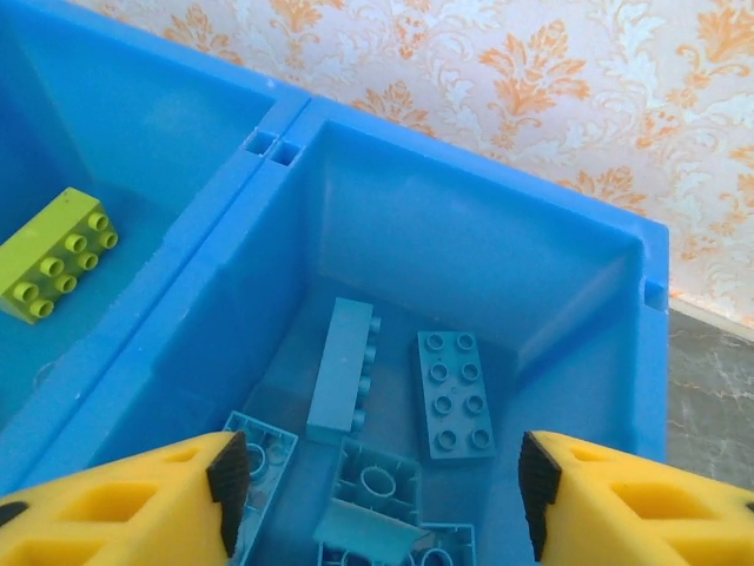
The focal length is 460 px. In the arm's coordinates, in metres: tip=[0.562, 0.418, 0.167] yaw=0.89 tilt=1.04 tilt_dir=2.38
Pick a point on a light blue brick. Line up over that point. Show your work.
Light blue brick: pixel (336, 412)
Spot straight below the gripper: (352, 509)
Error right in the picture ~ -0.007 m
Error up in the picture ~ 0.039 m
Picture right, in the arm's axes = (cos(yaw), sin(yaw)) = (cos(0.89), sin(0.89)) = (0.629, 0.777)
Picture up, in the arm's axes = (-sin(yaw), cos(yaw)) = (-0.777, 0.629)
Move = error right * picture right + error up * picture up = -0.007 * (0.629, 0.777) + 0.039 * (-0.777, 0.629) = (-0.035, 0.019) m
Target = tip + move = (0.562, 0.418) + (-0.035, 0.019) = (0.527, 0.437) m
Length of the move = sqrt((-0.035)**2 + 0.019**2) = 0.040 m
Lined up before the move (within 0.02 m)? 0.040 >= 0.02, so no
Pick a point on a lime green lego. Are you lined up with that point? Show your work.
Lime green lego: pixel (59, 247)
Spot straight below the gripper: (352, 509)
Error right in the picture ~ -0.147 m
Error up in the picture ~ 0.114 m
Picture right, in the arm's axes = (cos(yaw), sin(yaw)) = (cos(0.89), sin(0.89)) = (0.629, 0.777)
Picture up, in the arm's axes = (-sin(yaw), cos(yaw)) = (-0.777, 0.629)
Move = error right * picture right + error up * picture up = -0.147 * (0.629, 0.777) + 0.114 * (-0.777, 0.629) = (-0.181, -0.043) m
Target = tip + move = (0.562, 0.418) + (-0.181, -0.043) = (0.381, 0.375) m
Length of the move = sqrt((-0.181)**2 + (-0.043)**2) = 0.186 m
Lined up (within 0.02 m)? 0.186 >= 0.02, so no
